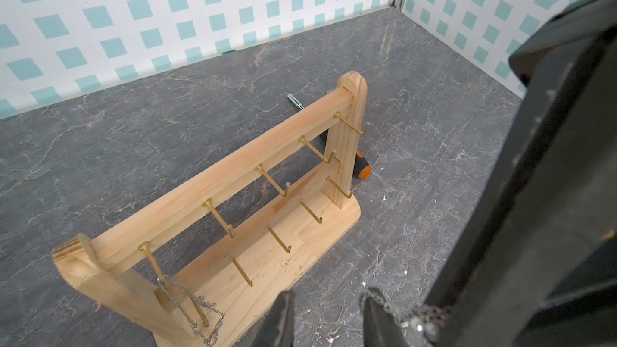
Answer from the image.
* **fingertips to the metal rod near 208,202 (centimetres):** 12.0
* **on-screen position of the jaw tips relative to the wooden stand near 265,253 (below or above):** below
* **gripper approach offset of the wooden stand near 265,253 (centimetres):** 18.0
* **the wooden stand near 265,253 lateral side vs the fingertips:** left
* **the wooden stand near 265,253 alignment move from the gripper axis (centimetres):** left by 7.1; down by 16.1
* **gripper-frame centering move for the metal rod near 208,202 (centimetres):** left by 7.7; down by 2.6
